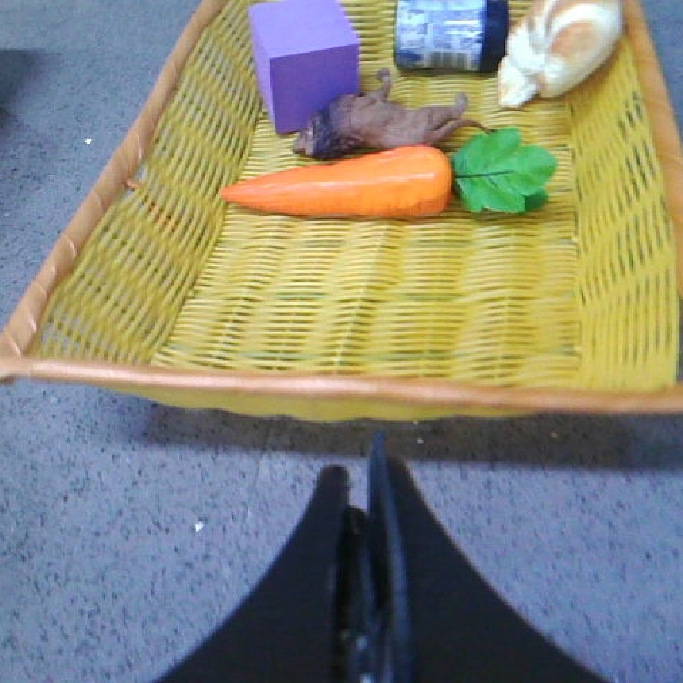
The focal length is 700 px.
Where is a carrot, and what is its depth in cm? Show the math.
Pixel: (404, 181)
Edge pixels: (223, 190), (452, 178)
Size in pixels = √((452 − 223)² + (190 − 178)²) = 229 px
Actual size ≈ 13.8 cm
Depth = focal length × actual size / size in pixels = 700 × 13.8 / 229 = 42.2 cm
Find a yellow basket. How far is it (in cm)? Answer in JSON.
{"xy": [174, 298], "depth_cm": 38.3}
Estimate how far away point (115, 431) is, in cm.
35.5
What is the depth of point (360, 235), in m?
0.417
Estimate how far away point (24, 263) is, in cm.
43.9
